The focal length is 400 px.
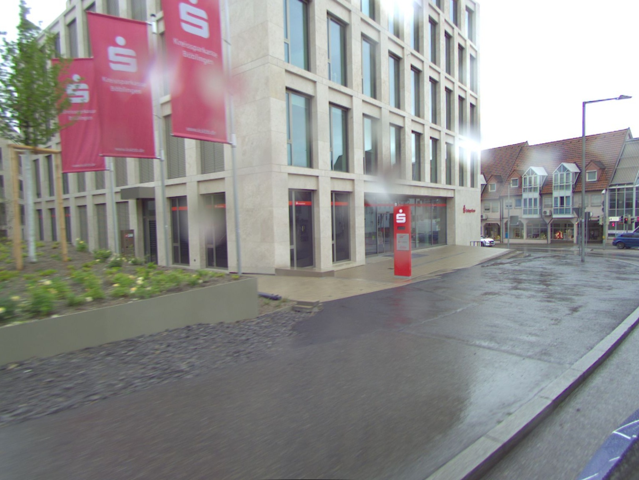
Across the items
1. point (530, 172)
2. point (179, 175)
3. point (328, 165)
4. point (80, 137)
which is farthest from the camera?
point (530, 172)

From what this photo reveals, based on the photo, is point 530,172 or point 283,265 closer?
point 283,265

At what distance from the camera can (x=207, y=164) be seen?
55.9 ft

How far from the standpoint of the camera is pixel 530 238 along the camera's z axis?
5514 cm

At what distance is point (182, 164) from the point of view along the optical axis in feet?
59.7

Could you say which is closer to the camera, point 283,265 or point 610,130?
point 283,265

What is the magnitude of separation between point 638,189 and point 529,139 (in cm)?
1855

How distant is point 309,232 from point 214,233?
4205 mm

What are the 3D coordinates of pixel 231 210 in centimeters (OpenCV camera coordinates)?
(-355, -113, 1587)

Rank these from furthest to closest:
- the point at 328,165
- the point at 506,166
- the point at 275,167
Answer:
the point at 506,166, the point at 328,165, the point at 275,167

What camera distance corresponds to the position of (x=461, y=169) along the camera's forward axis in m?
31.9

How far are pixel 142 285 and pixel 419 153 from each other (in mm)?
22503

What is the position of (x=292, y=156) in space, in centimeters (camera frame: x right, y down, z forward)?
(-106, -317, 1565)

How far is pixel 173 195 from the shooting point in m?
18.9

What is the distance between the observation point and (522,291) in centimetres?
975

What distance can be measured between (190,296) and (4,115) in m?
5.05

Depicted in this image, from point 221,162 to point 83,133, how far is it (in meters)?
6.16

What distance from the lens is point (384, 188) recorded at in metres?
21.2

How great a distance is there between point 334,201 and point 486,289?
907cm

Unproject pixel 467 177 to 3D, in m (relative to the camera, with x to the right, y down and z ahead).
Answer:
(11.70, -4.73, 31.68)

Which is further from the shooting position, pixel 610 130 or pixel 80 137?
pixel 610 130

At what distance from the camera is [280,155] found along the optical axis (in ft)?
48.0

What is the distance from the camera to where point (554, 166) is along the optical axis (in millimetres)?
53812
